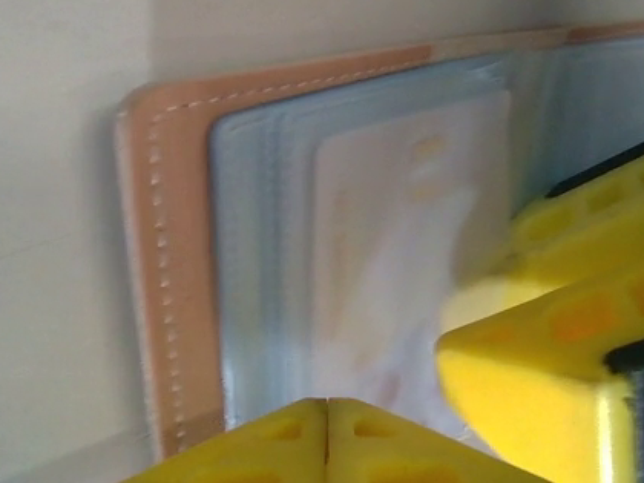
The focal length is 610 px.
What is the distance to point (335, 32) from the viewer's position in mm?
91

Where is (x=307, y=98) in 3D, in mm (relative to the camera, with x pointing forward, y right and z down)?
(88, -2, -21)

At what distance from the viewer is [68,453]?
0.09 meters

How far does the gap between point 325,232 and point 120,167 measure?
1.46 inches

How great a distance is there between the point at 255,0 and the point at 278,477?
6.1cm

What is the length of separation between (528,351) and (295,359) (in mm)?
39

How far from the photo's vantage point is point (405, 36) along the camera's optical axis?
10.1 cm

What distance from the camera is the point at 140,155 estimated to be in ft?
0.24

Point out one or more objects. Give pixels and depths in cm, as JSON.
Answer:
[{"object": "pale card", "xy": [410, 238], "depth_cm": 11.5}, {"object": "holder", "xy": [152, 270], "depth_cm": 8.2}]

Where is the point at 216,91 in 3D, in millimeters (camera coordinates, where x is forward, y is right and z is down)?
(79, -14, -20)

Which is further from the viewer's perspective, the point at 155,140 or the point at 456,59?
the point at 456,59

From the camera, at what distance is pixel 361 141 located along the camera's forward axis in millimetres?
99

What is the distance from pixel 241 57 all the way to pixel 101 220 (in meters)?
0.03

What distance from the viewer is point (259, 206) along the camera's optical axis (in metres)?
0.09

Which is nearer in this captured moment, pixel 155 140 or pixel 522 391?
pixel 155 140

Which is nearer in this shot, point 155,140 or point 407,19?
point 155,140

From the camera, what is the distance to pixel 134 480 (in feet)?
0.23

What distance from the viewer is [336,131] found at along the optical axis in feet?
0.31
